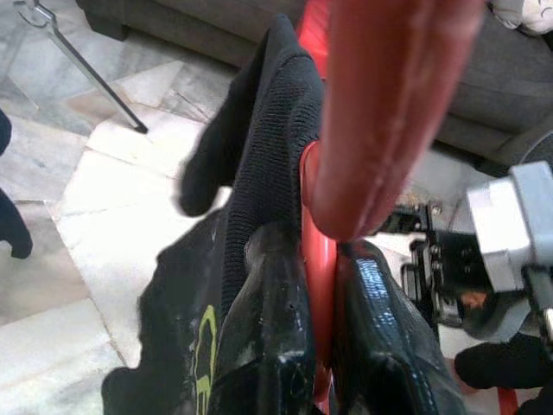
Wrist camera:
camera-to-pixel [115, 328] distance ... 76.9 cm
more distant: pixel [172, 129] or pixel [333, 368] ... Pixel [172, 129]
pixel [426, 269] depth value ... 19.2 cm
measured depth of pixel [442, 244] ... 18.4 cm
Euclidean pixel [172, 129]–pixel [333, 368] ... 112.3 cm
